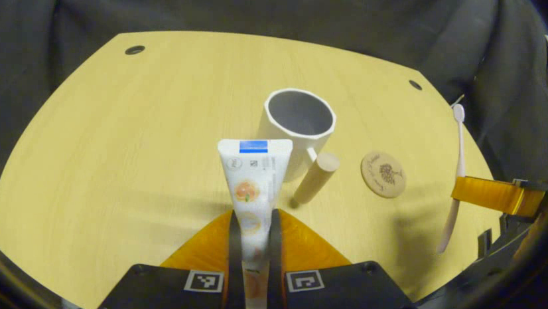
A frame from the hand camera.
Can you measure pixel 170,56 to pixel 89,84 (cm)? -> 21.2
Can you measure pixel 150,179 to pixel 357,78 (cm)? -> 53.6
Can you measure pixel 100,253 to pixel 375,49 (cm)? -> 89.5
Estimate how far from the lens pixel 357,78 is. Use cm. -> 50.4
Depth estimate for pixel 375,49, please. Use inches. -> 23.6
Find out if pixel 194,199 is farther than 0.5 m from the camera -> No.
